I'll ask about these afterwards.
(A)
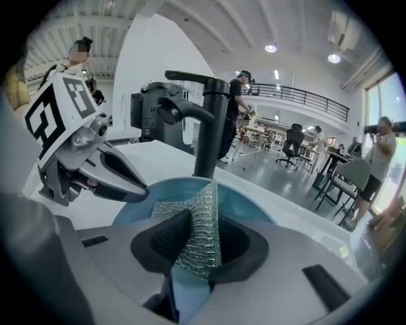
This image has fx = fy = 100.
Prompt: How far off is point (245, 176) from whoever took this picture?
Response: 1.24 meters

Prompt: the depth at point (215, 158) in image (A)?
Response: 0.16 meters

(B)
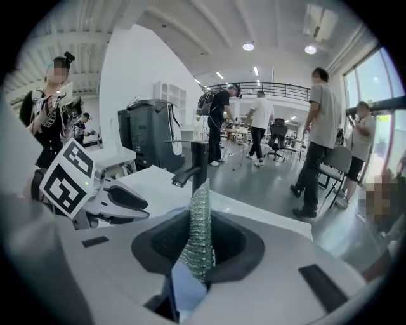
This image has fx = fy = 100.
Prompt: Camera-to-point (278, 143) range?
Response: 2.09 meters

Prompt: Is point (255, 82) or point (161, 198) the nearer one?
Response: point (161, 198)

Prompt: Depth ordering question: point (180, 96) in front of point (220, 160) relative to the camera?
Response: no

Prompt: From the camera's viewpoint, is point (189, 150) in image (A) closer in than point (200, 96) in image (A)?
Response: yes

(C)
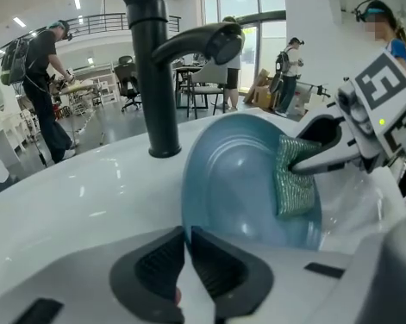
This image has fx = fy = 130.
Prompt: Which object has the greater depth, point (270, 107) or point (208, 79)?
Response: point (270, 107)

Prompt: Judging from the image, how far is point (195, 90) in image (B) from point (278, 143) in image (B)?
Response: 3.06 meters

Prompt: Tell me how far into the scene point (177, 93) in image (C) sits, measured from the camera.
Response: 2.33 meters

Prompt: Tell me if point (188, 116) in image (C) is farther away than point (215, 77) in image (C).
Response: yes

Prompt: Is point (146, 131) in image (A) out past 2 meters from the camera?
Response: no

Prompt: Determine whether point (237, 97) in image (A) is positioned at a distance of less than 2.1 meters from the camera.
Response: yes

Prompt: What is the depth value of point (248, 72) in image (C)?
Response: 3.57 meters

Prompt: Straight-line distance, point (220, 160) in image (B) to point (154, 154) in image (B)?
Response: 1.28 meters

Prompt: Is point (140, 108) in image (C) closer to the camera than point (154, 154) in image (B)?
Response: no

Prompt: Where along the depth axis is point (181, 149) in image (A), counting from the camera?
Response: 1.30 meters

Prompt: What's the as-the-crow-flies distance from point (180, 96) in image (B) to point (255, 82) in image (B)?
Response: 4.45 meters

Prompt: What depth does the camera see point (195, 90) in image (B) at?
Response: 2.79 meters

